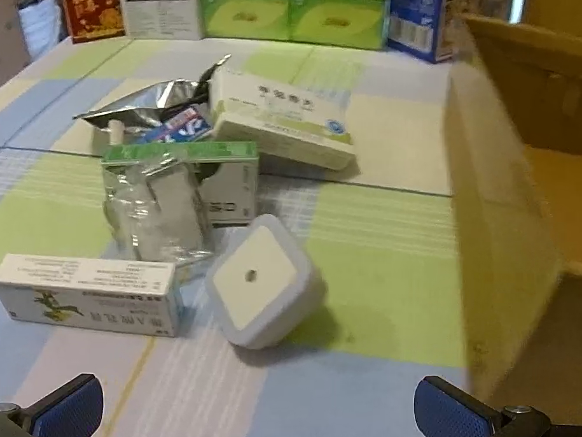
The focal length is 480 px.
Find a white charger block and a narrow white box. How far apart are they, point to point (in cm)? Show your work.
White charger block: pixel (265, 285), depth ≈ 26.7 cm
Narrow white box: pixel (99, 294), depth ≈ 27.7 cm
Difference across the image ≈ 10.0 cm
Depth difference = 27.7 - 26.7 = 1.0 cm
Straight-line distance = sqrt(difference across the image^2 + depth difference^2) = sqrt(10.0^2 + 1.0^2) = 10.0 cm
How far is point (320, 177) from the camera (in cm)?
41.0
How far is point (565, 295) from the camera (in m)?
0.151
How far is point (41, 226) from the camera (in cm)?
38.4
